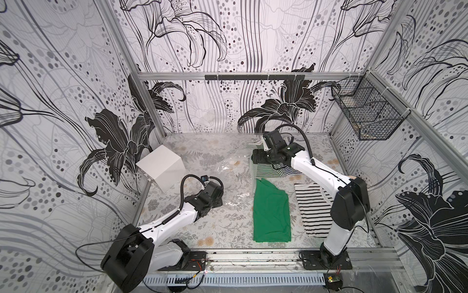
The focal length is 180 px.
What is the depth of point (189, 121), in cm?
119.5
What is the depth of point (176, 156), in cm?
93.3
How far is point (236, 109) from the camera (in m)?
1.12
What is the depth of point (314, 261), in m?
0.74
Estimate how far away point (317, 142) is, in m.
1.18
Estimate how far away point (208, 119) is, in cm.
118.5
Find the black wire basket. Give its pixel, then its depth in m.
(371, 106), 0.918 m
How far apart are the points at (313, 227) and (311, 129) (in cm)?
67.7
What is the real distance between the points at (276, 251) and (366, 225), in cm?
45.2
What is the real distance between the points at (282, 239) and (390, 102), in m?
0.75
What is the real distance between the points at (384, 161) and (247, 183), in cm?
67.1
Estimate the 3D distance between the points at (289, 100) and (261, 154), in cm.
48.4
